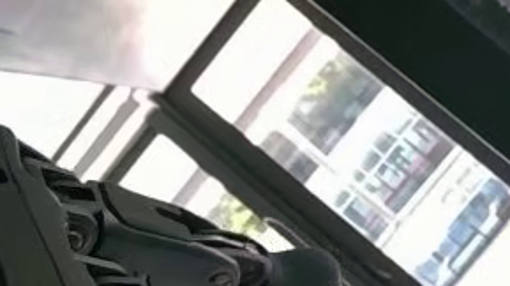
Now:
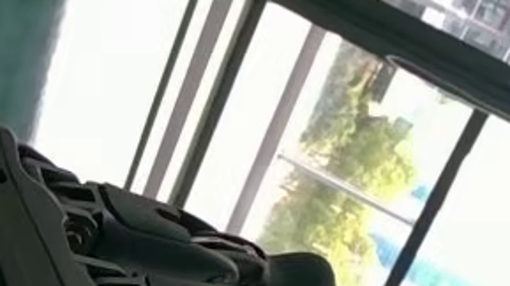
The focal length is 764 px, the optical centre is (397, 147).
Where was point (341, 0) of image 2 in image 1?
[233, 151]
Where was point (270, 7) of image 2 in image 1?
[160, 140]
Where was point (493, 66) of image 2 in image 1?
[366, 250]
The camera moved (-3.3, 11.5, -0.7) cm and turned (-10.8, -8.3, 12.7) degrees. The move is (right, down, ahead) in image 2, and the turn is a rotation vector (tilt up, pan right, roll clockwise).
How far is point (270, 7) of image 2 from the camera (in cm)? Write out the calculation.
Same point in image 1: (160, 140)
Lens distortion: small
Without the rotation = (160, 140) rotated by (10.8, 8.3, -12.7) degrees = (262, 37)
Disparity in y = 37 - 7 = 30 px
Pixels from centre = 37 - 147 = -110 px
Depth = (focal length * move down - pixels from centre * move ahead) / disparity = (764 * 11.5 - (-110) * (-0.7)) / 30 = (8786 - 77) / 30 = 8709 / 30 = 290.3 cm
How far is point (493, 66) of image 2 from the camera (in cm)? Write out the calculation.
Same point in image 1: (366, 250)
Lens distortion: small
Without the rotation = (366, 250) rotated by (10.8, 8.3, -12.7) degrees = (484, 98)
Disparity in y = 98 - 66 = 32 px
Pixels from centre = 98 - 147 = -49 px
Depth = (focal length * move down - pixels from centre * move ahead) / disparity = (764 * 11.5 - (-49) * (-0.7)) / 32 = (8786 - 34.3) / 32 = 8751.7 / 32 = 273.5 cm
